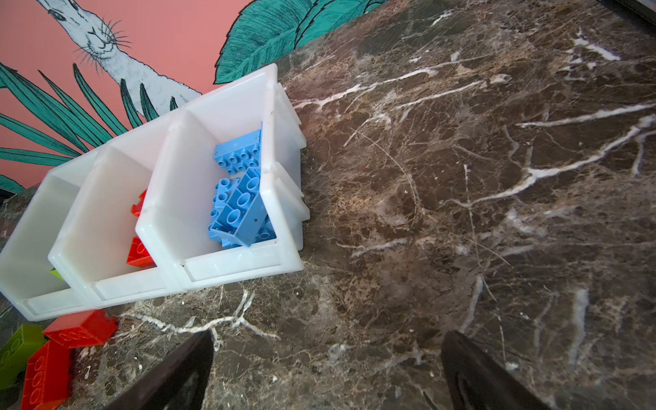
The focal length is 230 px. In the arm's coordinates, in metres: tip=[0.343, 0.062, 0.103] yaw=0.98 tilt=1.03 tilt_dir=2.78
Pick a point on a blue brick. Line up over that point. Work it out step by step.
Blue brick: pixel (237, 152)
Where the gripper would land: (367, 347)
Offset right in the image: about -0.124 m
Offset up in the image: about 0.187 m
Image right, in the arm's axes = (cos(yaw), sin(yaw)) = (cos(0.98), sin(0.98)) = (0.557, 0.830)
Image up, in the arm's axes = (-sin(yaw), cos(yaw)) = (-0.830, 0.557)
Move = offset right * image right + offset up * image up = -0.124 * (0.557, 0.830) + 0.187 * (-0.830, 0.557) = (-0.224, 0.001) m
Target = tip + move = (0.343, 0.062) + (-0.224, 0.001) = (0.119, 0.063) m
Distance to move = sqrt((-0.224)^2 + 0.001^2) = 0.224 m
Lined up already (within 0.02 m)? 0.224 >= 0.02, so no
